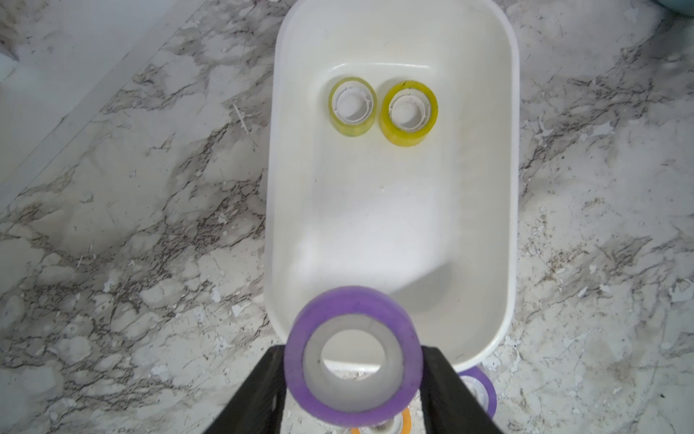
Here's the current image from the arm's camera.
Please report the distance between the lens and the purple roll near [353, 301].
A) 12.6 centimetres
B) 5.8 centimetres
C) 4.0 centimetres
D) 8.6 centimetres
D

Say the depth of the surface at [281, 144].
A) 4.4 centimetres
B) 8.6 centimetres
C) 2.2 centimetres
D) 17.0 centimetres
D

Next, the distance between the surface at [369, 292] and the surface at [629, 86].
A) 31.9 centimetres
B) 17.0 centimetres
A

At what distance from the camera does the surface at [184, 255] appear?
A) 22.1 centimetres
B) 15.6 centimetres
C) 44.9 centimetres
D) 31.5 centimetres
A

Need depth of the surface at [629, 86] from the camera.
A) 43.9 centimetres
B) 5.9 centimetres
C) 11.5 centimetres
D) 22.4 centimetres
D

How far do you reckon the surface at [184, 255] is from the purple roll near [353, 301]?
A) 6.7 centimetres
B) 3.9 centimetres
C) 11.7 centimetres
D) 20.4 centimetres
D

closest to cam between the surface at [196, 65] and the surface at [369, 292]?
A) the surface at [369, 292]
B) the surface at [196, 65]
A

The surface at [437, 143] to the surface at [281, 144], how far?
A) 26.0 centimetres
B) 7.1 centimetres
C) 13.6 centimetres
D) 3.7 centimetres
C

